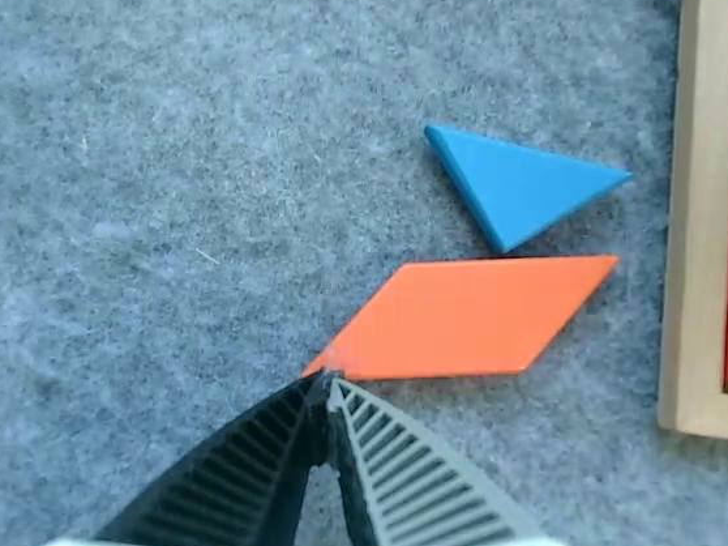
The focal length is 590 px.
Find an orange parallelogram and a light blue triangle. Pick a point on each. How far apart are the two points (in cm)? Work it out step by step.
Orange parallelogram: pixel (470, 319), depth ≈ 12.7 cm
Light blue triangle: pixel (521, 191), depth ≈ 13.0 cm
Offset in the image plane ≈ 3.0 cm
Depth offset = 13.0 − 12.7 = 0.3 cm
Distance = √(offset in the image plane² + depth offset²) = √(3.0² + 0.3²) = 3.0 cm
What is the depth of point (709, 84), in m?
0.133
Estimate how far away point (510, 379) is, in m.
0.135
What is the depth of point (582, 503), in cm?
13.2
